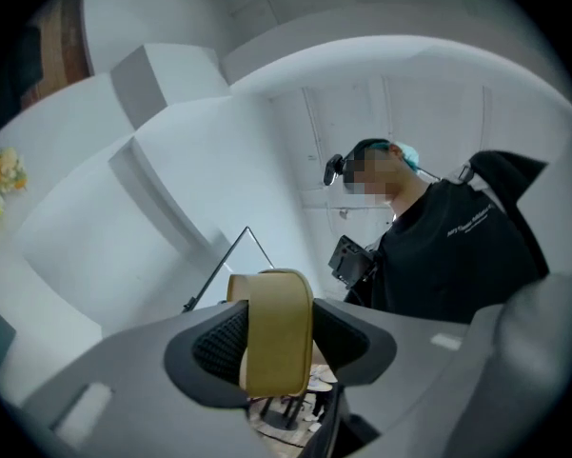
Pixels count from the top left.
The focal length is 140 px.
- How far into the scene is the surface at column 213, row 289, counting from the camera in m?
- approximately 0.74 metres
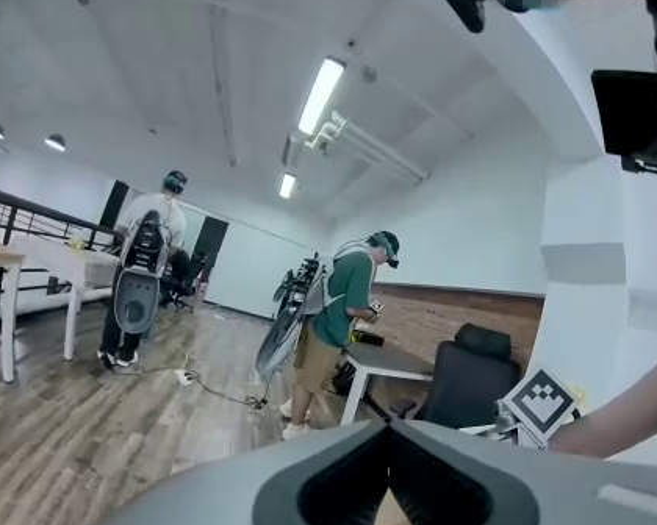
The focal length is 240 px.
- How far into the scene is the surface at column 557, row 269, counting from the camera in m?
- approximately 0.85 metres
